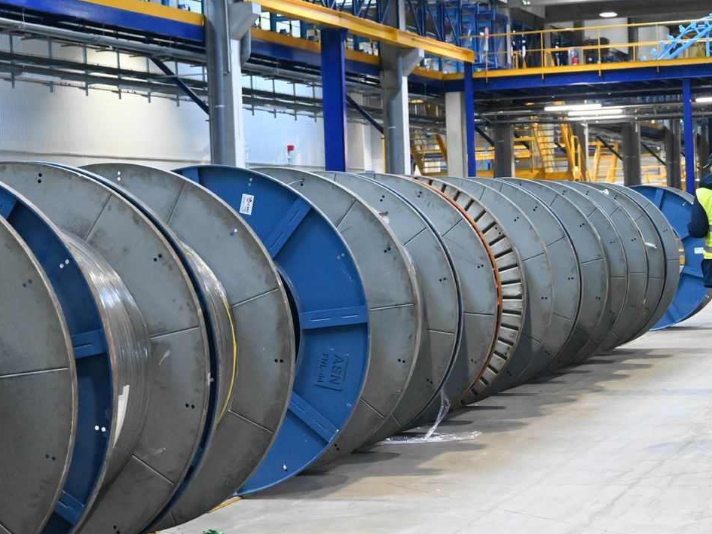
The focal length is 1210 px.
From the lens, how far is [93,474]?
4.32 m

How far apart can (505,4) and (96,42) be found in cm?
1675

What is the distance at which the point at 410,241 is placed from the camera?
7643mm

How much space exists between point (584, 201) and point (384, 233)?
506cm

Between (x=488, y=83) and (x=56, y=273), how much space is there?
26260 mm

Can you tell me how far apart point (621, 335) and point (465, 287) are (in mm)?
4454

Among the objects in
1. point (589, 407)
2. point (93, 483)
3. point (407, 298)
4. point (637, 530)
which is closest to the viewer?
point (93, 483)

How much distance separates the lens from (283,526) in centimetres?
572

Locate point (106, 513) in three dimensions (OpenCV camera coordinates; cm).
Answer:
(-102, 101, 496)

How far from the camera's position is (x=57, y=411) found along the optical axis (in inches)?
156

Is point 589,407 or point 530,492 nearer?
point 530,492

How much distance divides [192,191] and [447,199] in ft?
10.1

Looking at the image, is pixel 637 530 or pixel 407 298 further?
pixel 407 298

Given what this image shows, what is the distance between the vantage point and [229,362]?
18.3 feet

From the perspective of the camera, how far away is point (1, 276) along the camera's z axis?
399cm

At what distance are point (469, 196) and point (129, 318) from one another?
4561 millimetres

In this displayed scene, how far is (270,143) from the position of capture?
24.8 meters

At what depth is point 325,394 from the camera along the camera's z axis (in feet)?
21.1

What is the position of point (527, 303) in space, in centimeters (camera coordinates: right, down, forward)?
(129, 27, 910)

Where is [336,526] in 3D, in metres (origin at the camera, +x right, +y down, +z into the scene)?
(-0.09, 1.22, 5.66)

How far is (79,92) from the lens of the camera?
19.2 meters

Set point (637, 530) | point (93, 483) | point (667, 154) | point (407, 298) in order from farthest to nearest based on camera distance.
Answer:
point (667, 154)
point (407, 298)
point (637, 530)
point (93, 483)

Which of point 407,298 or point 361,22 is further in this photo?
point 361,22
